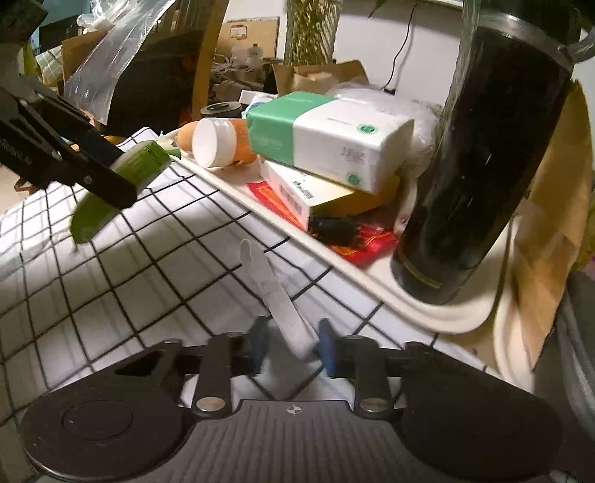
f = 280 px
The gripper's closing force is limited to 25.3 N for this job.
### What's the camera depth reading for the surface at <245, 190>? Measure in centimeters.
26.7 cm.

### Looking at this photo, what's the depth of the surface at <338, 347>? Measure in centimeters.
9.9 cm.

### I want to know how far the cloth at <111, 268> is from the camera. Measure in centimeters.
18.8 cm.

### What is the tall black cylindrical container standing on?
a light-coloured tray

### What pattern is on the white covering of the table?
a grid of dark lines

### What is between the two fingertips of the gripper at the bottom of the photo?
a pale, flat, knife-like object

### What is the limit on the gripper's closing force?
The closing force is limited to 25.3 N.

